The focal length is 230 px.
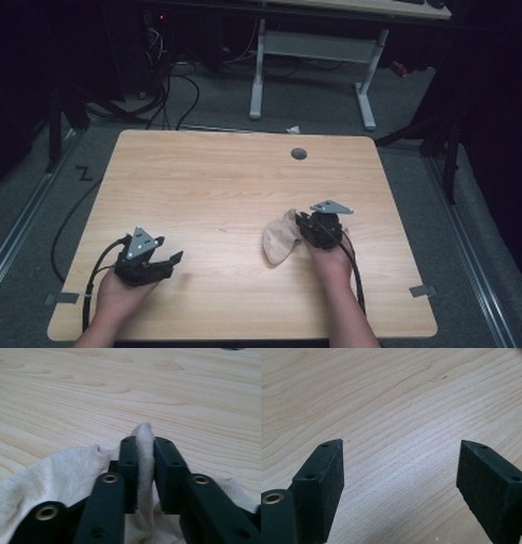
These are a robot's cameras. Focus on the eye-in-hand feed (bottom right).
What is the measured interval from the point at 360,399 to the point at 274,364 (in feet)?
0.342

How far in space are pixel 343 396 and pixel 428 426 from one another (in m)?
0.079

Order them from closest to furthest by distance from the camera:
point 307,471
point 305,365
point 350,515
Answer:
point 307,471, point 350,515, point 305,365

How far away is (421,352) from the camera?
23.9 centimetres

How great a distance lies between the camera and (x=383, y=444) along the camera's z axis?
6.73 inches

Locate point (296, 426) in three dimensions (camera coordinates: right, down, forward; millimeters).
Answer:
(-76, -16, 179)

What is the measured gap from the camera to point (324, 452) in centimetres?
8.8

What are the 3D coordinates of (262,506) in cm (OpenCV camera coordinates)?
(-3.6, 1.7, 6.2)

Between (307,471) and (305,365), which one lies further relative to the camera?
(305,365)

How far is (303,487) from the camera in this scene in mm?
69

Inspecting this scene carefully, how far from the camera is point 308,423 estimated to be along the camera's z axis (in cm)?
18.0

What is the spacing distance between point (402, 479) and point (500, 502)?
8.6 centimetres

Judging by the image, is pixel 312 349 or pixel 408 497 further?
pixel 312 349

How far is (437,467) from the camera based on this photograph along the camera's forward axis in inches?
6.35

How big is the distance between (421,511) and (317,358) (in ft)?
0.600

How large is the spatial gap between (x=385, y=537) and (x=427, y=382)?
5.59 inches

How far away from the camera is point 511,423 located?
0.612 feet

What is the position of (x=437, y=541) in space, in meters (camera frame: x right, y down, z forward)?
(0.026, 0.055, 0.134)

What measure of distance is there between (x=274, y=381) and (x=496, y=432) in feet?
0.657

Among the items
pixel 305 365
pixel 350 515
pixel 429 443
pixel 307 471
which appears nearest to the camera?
pixel 307 471

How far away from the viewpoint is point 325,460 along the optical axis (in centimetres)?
8.1

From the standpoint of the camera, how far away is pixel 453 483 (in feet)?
0.507

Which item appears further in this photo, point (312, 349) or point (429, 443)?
point (312, 349)
